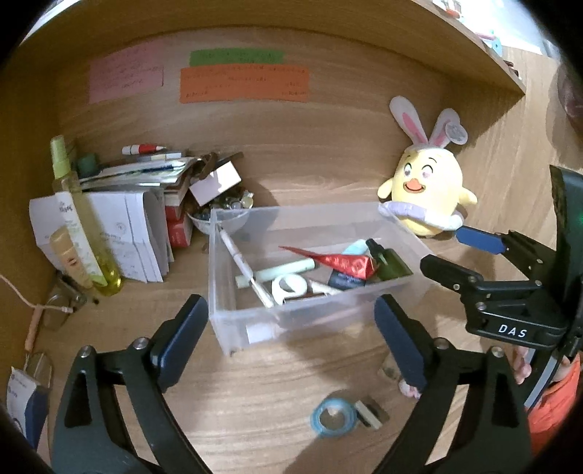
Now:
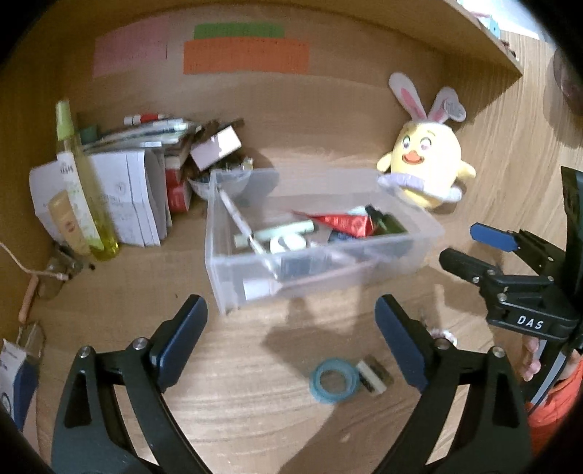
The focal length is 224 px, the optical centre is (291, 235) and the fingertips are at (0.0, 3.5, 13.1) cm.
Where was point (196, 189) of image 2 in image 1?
[197, 224]
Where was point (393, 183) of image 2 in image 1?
[394, 213]
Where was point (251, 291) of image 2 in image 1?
[254, 334]
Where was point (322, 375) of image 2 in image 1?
[322, 413]
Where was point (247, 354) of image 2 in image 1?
[252, 393]
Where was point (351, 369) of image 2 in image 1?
[349, 407]
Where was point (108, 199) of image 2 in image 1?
[109, 237]
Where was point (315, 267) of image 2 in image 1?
[315, 311]
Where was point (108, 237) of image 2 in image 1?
[110, 272]
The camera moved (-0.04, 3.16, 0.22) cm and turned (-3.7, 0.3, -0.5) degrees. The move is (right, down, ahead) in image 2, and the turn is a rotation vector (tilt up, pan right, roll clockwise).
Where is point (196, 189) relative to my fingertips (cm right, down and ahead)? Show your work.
Same point in image 1: (197, 224)
Lens distortion: too large to triangulate
Estimated depth ≈ 31.2 cm
Right of the camera ≈ -14.3 cm
Down from the camera ≈ -6.9 cm
Offset = (right, down, depth) - fingertips = (-14.3, -6.9, 31.2) - (0.0, 3.5, 13.1) = (-14.3, -10.4, 18.1) cm
Is that point where the fingertips would close? no
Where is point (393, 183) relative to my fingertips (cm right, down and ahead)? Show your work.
Same point in image 1: (394, 213)
Lens distortion: too large to triangulate
Estimated depth ≈ 30.5 cm
Right of the camera ≈ 15.3 cm
Down from the camera ≈ -7.8 cm
Offset = (right, down, depth) - fingertips = (15.3, -7.8, 30.5) - (0.0, 3.5, 13.1) = (15.3, -11.3, 17.4) cm
Is that point where the fingertips would close? no
